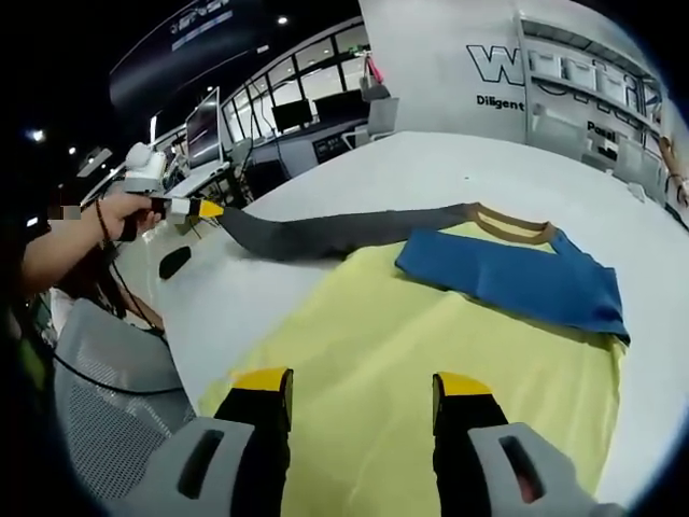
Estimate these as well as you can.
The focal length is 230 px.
- If I'm looking through this camera, how far away is the yellow body panel at pixel (x=431, y=345)? Tell me briefly.
- Measured from the camera, the yellow body panel at pixel (x=431, y=345) is 7.0 inches away.
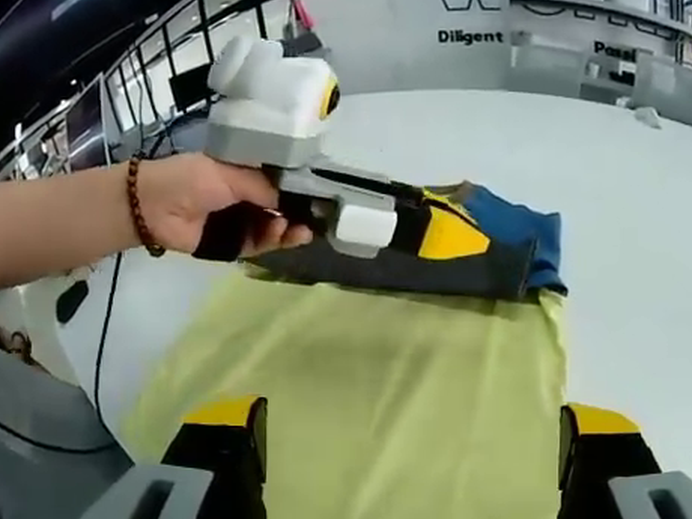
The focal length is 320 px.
- If I'm looking through this camera, how far away is the yellow-green template at pixel (x=388, y=411)? Tell me briefly.
- Measured from the camera, the yellow-green template at pixel (x=388, y=411) is 7.9 inches away.
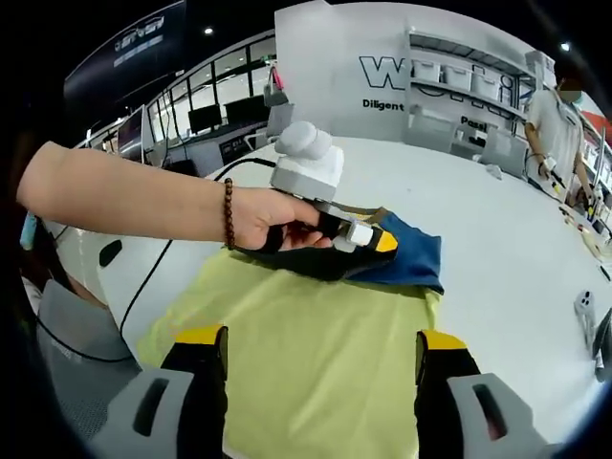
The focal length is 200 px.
- If I'm looking through this camera, how far away is the yellow garment at pixel (x=306, y=325)? Tell me briefly.
- Measured from the camera, the yellow garment at pixel (x=306, y=325) is 8.7 inches away.
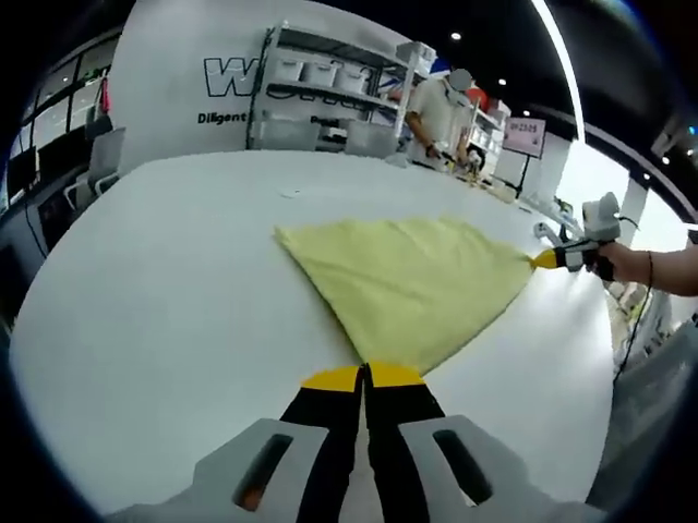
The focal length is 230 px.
- If I'm looking through this camera, how far away is the table at pixel (x=164, y=283)? Tell me briefly.
- Measured from the camera, the table at pixel (x=164, y=283) is 6.1 inches away.
